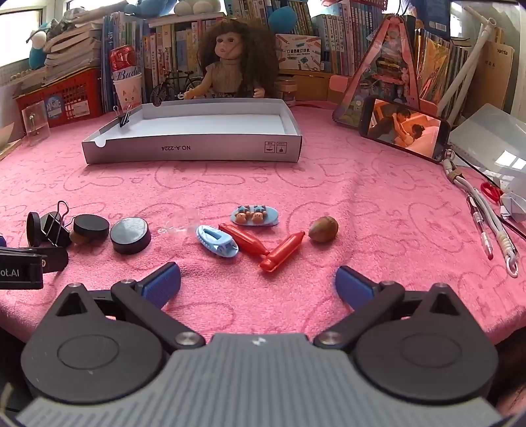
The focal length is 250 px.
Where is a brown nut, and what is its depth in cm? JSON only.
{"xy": [324, 229], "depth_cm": 17.9}
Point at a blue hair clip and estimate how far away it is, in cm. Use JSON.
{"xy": [216, 240], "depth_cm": 17.0}
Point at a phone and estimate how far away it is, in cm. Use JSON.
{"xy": [404, 128], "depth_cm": 36.2}
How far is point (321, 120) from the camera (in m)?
0.470
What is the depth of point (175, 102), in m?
0.461
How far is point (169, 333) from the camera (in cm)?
5.8
